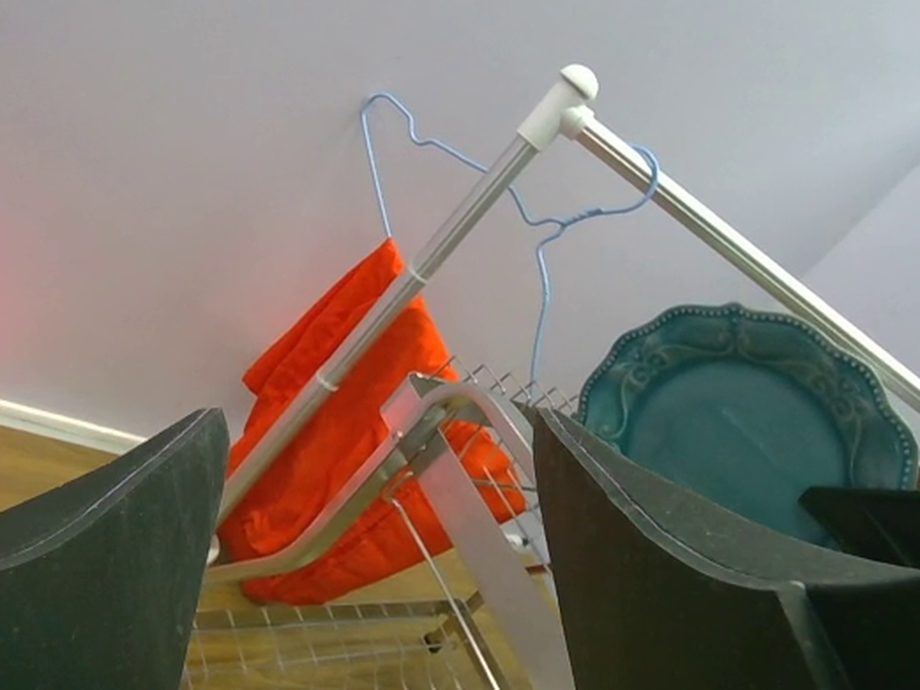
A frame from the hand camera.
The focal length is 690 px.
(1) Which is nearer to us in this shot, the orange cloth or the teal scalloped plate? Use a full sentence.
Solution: Between the orange cloth and the teal scalloped plate, the one closer to the camera is the teal scalloped plate.
